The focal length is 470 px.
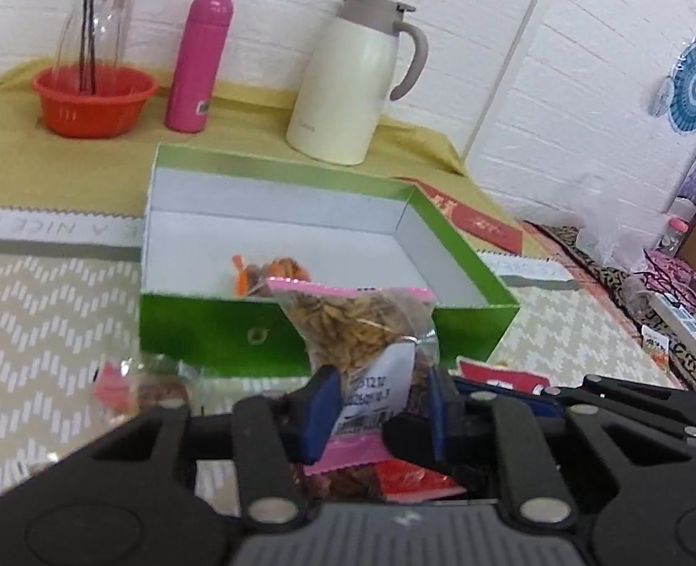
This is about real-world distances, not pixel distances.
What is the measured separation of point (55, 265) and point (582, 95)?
1009 millimetres

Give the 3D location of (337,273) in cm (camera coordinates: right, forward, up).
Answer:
(-1.0, 43.5, 0.8)

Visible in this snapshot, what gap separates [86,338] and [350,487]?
194 mm

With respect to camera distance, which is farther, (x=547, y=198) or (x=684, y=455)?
(x=547, y=198)

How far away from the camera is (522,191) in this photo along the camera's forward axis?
3.241 ft

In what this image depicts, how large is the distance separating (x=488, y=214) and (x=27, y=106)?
0.724 metres

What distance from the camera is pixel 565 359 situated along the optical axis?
431 mm

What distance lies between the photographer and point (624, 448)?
0.077 m

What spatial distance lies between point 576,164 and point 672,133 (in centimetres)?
38.6

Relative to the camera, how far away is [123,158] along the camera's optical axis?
0.484 metres

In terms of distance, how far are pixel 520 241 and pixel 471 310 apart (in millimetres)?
365

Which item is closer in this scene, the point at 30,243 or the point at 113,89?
the point at 30,243

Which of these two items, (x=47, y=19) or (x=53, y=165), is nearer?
(x=53, y=165)

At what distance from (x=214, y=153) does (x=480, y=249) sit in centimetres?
34.7

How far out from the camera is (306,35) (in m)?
0.654

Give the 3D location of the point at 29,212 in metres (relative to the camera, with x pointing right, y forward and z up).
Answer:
(-0.296, 0.350, 0.059)

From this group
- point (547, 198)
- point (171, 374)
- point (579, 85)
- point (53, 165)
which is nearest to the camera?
point (171, 374)

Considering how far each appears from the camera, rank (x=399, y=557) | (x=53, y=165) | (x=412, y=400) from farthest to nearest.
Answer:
(x=53, y=165)
(x=412, y=400)
(x=399, y=557)

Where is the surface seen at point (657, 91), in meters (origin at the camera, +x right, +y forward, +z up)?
(0.776, 0.915, 0.490)

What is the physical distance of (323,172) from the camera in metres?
0.453

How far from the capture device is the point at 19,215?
0.342 m

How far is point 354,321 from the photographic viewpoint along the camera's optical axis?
16.4 cm

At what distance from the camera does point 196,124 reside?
1.984 feet
